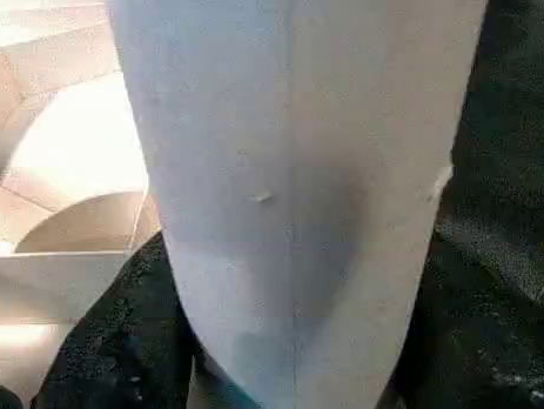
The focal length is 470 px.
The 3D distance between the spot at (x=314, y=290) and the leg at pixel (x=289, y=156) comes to 2.1 centimetres.
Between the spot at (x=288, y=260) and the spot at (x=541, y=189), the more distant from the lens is the spot at (x=541, y=189).
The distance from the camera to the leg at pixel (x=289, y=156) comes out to 5.2 centimetres.
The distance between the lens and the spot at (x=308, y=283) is 6.2 centimetres.
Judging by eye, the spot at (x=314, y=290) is 6.3 centimetres from the camera.
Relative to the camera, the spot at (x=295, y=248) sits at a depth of 5.9 centimetres.
